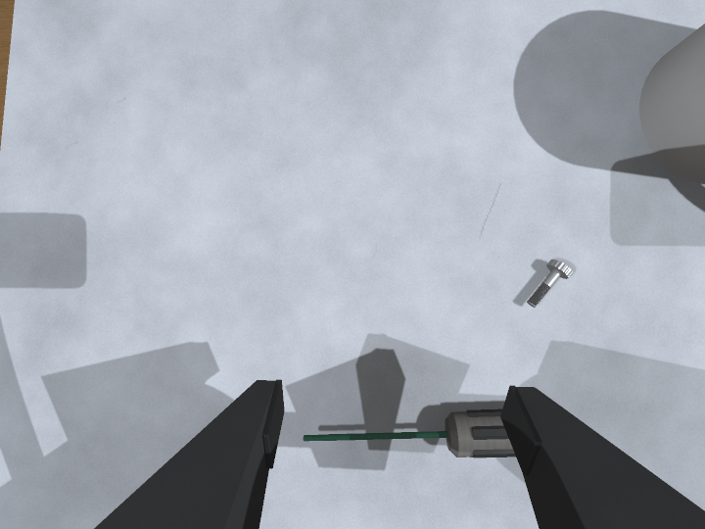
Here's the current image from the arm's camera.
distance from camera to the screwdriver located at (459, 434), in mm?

181mm

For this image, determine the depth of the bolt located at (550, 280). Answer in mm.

195mm

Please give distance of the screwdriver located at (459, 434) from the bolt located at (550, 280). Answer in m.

0.088m

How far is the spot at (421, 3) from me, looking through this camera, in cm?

21.4cm

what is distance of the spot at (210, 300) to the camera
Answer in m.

0.211m

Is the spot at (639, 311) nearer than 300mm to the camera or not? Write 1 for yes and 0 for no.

1

